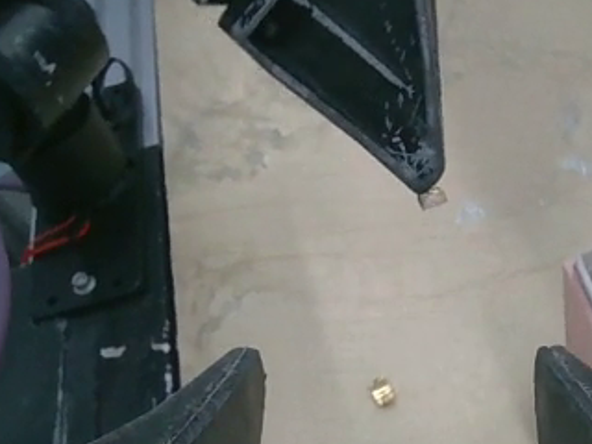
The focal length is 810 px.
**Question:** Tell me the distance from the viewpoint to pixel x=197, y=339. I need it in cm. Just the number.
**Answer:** 45.8

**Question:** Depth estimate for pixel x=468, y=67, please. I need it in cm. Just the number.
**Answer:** 54.3

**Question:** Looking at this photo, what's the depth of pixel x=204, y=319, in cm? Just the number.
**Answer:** 46.6

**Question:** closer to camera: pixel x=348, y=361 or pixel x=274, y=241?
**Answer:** pixel x=348, y=361

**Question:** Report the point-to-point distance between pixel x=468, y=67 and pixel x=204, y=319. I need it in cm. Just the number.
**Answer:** 24.5

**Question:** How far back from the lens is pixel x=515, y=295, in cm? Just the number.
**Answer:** 41.7

